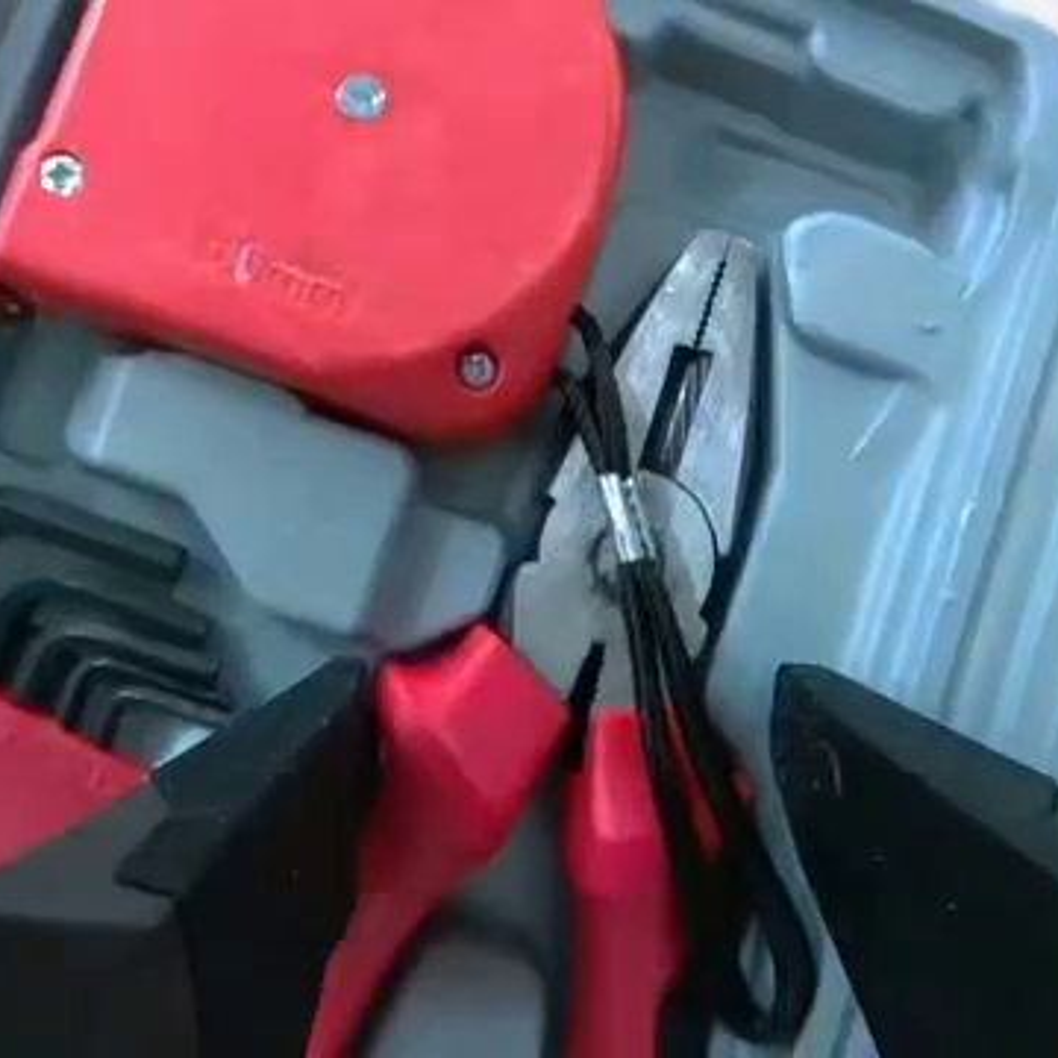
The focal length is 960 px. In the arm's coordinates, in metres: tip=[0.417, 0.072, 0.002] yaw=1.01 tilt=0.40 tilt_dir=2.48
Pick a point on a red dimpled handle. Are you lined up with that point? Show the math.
Red dimpled handle: pixel (627, 938)
Spot straight below the gripper: (583, 704)
Error right in the image ≈ 0.002 m
Error up in the image ≈ -0.022 m
Image right, in the arm's axes = (cos(yaw), sin(yaw)) = (cos(1.01), sin(1.01)) = (0.532, 0.847)
Image up, in the arm's axes = (-sin(yaw), cos(yaw)) = (-0.847, 0.532)
Move = error right × image right + error up × image up = 0.002 × (0.532, 0.847) + (-0.022) × (-0.847, 0.532) = (0.020, -0.010) m
Goal = tip + move = (0.417, 0.072) + (0.020, -0.010) = (0.437, 0.062) m
Length of the move = √(0.020² + (-0.010)²) = 0.022 m
Lined up (within 0.02 m)? 0.022 ≥ 0.02, so no
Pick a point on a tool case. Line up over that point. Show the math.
Tool case: pixel (1047, 527)
Spot straight below the gripper: (583, 704)
Error right in the image ≈ 0.047 m
Error up in the image ≈ 0.019 m
Image right, in the arm's axes = (cos(yaw), sin(yaw)) = (cos(1.01), sin(1.01)) = (0.532, 0.847)
Image up, in the arm's axes = (-sin(yaw), cos(yaw)) = (-0.847, 0.532)
Move = error right × image right + error up × image up = 0.047 × (0.532, 0.847) + 0.019 × (-0.847, 0.532) = (0.009, 0.050) m
Goal = tip + move = (0.417, 0.072) + (0.009, 0.050) = (0.426, 0.122) m
Length of the move = √(0.009² + 0.050²) = 0.051 m
Lined up before the move (within 0.02 m)? 0.051 ≥ 0.02, so no
